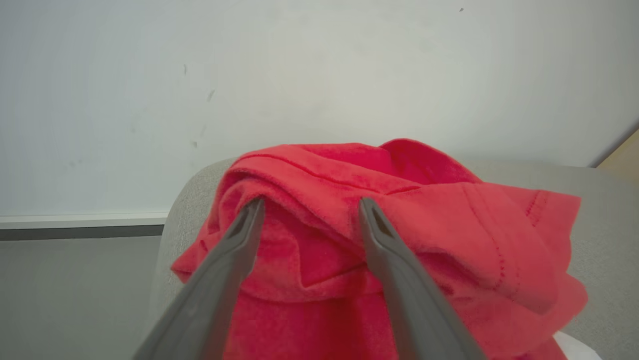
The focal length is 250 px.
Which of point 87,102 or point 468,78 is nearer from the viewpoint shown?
point 87,102

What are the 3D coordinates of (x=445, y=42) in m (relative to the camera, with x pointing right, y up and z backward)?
(0.194, 0.240, -0.362)

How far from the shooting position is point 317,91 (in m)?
0.38

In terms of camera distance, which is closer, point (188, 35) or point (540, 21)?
point (188, 35)

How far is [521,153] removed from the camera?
0.57 meters

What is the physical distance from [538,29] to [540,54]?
0.05 metres

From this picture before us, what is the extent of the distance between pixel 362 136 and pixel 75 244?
0.61 metres

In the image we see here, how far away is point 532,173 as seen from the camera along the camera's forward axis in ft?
1.24

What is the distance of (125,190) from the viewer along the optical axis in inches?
17.33

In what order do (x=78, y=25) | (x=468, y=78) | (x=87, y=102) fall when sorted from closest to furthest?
(x=78, y=25)
(x=87, y=102)
(x=468, y=78)

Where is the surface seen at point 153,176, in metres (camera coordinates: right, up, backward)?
(-0.305, 0.040, -0.433)

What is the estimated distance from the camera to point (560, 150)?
594mm

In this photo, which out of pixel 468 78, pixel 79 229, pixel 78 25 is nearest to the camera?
pixel 78 25

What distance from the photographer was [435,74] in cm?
39.6

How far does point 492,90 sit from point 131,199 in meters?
0.71

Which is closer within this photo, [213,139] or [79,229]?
[213,139]

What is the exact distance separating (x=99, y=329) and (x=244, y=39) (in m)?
0.51

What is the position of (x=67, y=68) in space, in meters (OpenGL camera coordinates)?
(-0.331, 0.171, -0.292)

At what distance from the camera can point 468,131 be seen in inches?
19.37

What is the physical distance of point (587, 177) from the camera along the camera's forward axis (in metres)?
0.41

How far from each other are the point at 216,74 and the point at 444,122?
1.356 feet

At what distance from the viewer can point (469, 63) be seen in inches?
15.41

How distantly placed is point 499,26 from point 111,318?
2.609 feet
